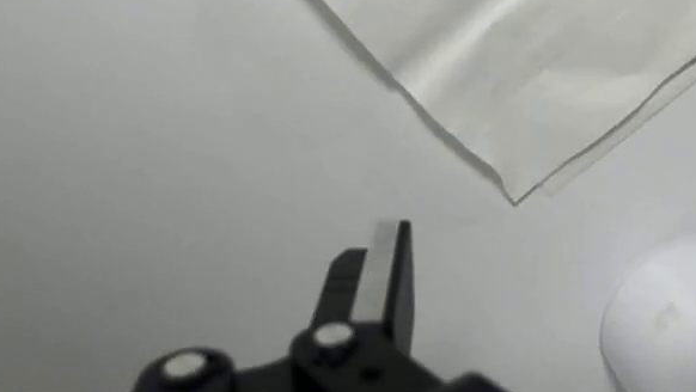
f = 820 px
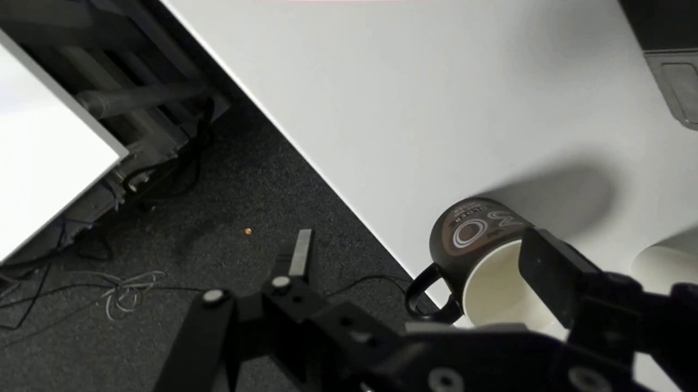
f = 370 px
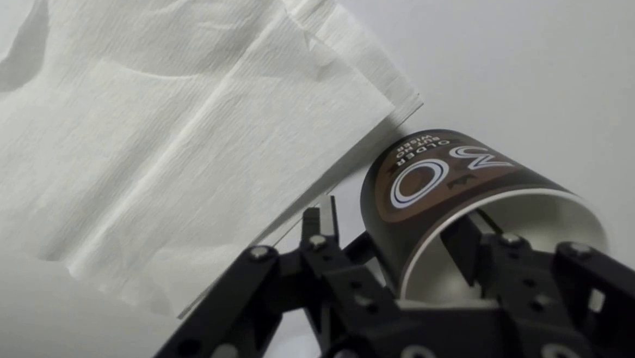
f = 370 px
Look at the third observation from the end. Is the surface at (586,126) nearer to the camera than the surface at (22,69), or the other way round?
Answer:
The surface at (22,69).
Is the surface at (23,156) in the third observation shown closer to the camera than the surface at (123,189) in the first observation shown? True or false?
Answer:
True.
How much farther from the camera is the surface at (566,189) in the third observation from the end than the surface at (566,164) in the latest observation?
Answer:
9.0cm.
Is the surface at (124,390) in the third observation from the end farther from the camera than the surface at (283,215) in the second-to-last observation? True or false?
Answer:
False.
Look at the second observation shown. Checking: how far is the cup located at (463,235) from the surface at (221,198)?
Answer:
109.1cm.
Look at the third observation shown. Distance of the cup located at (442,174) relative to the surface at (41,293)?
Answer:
25.4cm.
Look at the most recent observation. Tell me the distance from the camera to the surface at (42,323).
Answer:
24.7cm.
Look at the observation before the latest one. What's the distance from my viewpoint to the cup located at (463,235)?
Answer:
30.2cm.
